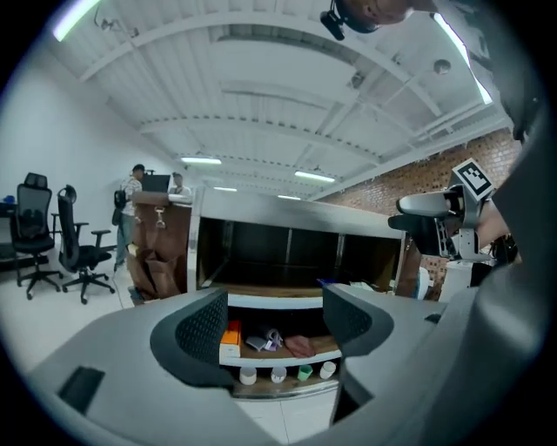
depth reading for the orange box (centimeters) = 40.1
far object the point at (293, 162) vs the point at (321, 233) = point at (293, 162)
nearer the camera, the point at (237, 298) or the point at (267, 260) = point at (237, 298)
